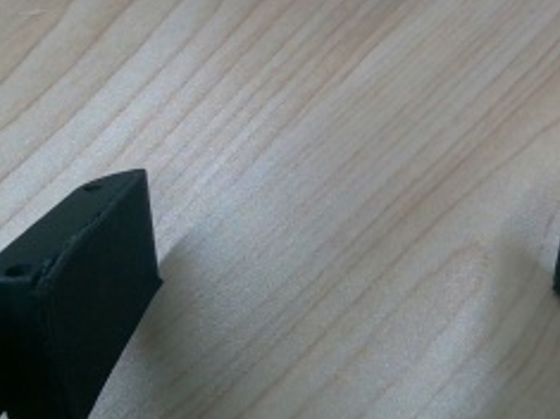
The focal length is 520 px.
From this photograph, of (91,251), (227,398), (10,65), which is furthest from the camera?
(10,65)

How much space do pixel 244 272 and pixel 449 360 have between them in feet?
0.139

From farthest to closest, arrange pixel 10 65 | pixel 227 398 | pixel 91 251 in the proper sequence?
pixel 10 65, pixel 227 398, pixel 91 251

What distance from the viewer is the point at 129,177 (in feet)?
0.286

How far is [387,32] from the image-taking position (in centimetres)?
12.8

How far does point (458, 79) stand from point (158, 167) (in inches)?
2.88

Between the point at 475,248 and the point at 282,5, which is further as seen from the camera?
the point at 282,5

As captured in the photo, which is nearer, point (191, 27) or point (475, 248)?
point (475, 248)

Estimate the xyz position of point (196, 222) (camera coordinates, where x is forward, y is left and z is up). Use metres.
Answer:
(0.110, 0.017, -0.003)

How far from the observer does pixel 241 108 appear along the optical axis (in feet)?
0.397

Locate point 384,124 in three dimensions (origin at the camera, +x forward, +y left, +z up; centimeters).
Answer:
(11.7, -2.4, 1.9)

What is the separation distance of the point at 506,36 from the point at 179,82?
0.269ft

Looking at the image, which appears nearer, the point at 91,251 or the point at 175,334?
the point at 91,251

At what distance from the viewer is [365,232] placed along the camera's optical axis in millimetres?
106

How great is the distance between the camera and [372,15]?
0.428 feet

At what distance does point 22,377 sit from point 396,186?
7.6 centimetres

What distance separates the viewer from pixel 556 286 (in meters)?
0.098

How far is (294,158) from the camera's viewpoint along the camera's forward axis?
11.4 cm

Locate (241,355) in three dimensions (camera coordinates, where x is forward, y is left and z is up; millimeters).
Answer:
(98, 7, -27)

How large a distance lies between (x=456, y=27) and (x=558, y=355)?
0.082m

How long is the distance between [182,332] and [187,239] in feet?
0.062

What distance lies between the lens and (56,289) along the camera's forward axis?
63 mm

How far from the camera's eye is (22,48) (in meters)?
0.132
